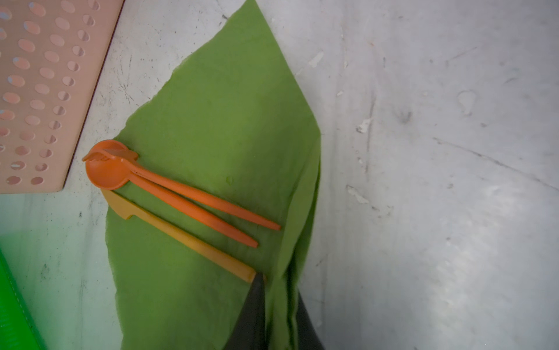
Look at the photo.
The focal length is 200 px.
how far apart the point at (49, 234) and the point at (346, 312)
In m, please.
approx 0.340 m
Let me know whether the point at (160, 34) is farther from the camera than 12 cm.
yes
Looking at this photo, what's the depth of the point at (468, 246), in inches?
Around 3.2 in.
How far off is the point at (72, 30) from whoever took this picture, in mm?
I'd say 185 mm.
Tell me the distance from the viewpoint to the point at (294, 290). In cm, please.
It's roughly 8.0 cm from the lens.
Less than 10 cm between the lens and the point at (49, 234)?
no
